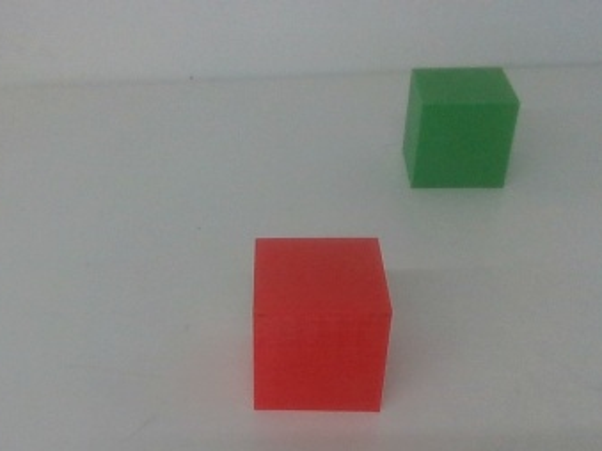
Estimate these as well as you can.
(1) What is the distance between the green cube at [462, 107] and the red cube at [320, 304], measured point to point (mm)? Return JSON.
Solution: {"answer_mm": 193}
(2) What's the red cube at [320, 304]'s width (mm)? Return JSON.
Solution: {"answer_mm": 48}
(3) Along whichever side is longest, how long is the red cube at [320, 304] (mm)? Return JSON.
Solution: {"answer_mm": 68}
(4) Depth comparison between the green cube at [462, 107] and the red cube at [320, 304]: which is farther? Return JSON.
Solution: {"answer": "green cube"}
